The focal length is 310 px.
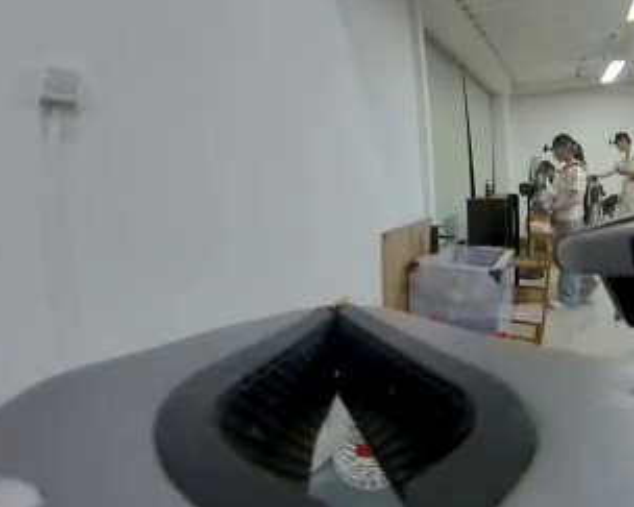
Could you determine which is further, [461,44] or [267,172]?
[461,44]

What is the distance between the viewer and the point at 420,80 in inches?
70.75

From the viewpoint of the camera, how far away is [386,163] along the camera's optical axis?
1.60 meters

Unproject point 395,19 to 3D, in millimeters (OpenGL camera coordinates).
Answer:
(495, 1401, -1534)

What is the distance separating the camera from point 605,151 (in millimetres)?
3693

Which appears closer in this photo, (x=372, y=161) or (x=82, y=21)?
(x=82, y=21)

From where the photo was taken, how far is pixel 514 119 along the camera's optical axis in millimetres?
4469

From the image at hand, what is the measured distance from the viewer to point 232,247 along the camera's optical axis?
981 millimetres

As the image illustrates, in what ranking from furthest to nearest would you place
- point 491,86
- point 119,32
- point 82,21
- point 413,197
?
point 491,86
point 413,197
point 119,32
point 82,21

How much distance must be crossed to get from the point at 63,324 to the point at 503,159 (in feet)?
17.42

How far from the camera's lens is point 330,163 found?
1265 mm

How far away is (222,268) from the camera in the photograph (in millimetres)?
966

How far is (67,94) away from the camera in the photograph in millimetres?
541

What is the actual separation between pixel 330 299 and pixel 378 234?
1.489 feet

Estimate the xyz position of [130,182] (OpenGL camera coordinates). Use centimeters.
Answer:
(-47.5, 15.7, -72.0)

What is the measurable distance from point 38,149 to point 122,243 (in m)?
0.30

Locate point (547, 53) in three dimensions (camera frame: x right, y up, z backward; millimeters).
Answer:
(3077, 2400, -2969)

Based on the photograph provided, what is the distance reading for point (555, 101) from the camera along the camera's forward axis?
400.0cm

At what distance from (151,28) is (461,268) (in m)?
1.67

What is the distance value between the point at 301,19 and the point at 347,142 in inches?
22.37

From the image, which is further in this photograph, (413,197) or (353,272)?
(413,197)

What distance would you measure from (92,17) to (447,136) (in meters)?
2.97

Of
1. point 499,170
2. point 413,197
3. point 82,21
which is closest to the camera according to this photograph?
point 82,21
